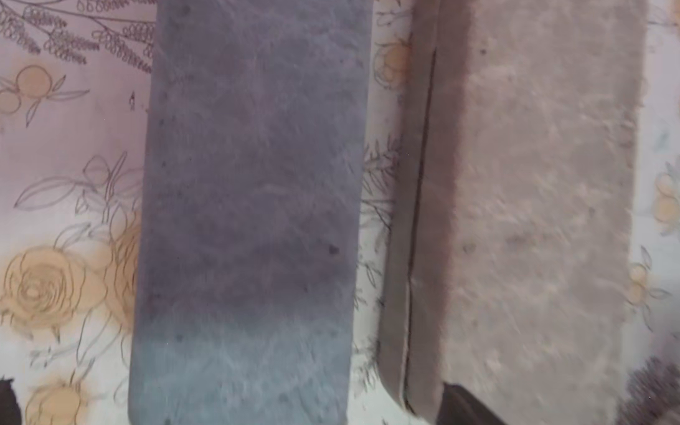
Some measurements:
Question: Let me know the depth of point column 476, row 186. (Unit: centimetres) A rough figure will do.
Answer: 15 centimetres.

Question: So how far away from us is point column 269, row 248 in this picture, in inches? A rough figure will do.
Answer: 5 inches.

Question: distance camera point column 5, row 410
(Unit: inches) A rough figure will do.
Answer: 3 inches.

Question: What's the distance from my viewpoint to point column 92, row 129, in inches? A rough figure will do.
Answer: 5 inches.

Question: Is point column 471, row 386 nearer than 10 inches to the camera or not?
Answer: Yes.

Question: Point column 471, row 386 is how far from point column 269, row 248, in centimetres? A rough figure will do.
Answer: 8 centimetres.

